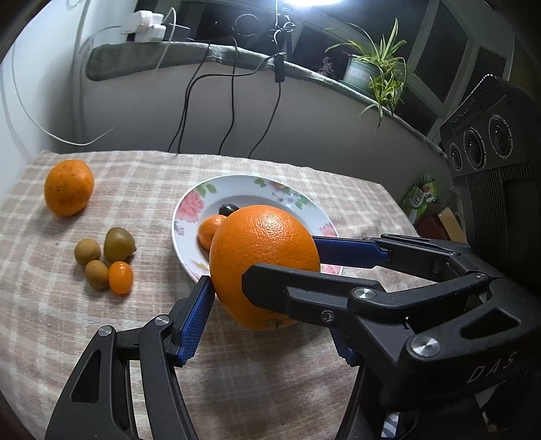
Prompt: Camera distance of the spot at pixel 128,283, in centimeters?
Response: 14.0

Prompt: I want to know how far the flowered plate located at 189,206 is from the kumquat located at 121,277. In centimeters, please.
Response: 9.8

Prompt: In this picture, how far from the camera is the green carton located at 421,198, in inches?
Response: 26.6

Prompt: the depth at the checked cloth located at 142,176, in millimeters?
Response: 251

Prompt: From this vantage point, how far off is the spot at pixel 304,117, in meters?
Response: 0.455

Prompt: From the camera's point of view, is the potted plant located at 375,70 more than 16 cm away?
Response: Yep.

